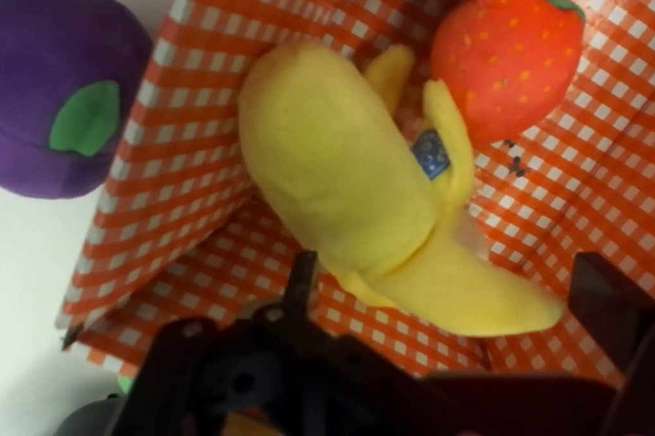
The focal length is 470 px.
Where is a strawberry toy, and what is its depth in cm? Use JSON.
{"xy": [509, 59], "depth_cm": 14.1}
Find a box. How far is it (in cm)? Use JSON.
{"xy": [152, 187], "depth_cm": 13.1}
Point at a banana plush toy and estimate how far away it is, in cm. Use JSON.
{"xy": [337, 160], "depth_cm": 13.8}
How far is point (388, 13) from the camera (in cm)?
18.7
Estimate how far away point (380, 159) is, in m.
0.14
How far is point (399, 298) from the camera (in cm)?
15.2
